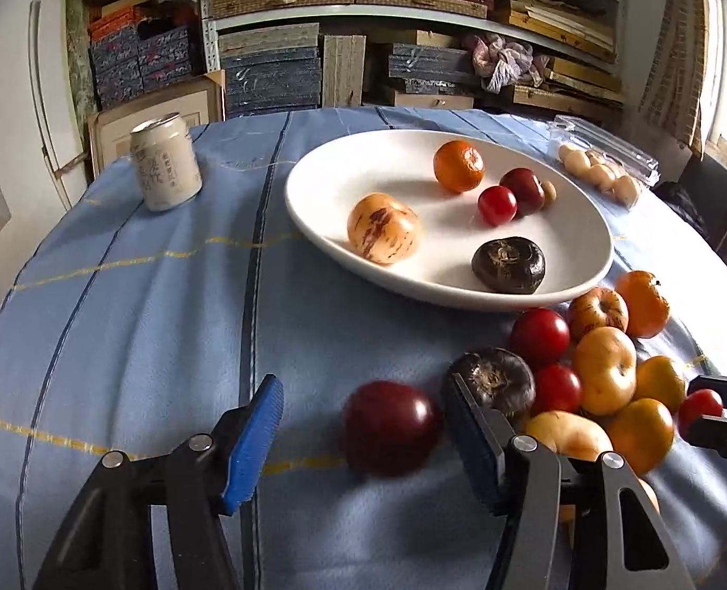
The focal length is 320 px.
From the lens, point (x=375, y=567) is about 88 millimeters away.
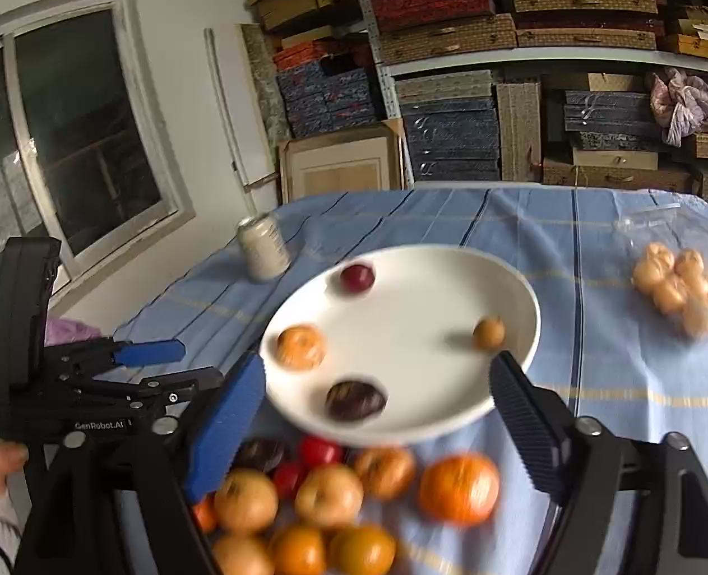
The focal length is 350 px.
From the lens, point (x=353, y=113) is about 1458 millimeters away.
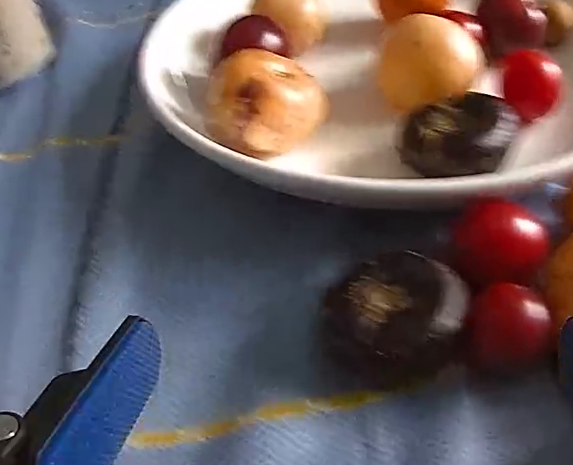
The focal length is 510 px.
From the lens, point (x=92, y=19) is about 372 millimeters away.
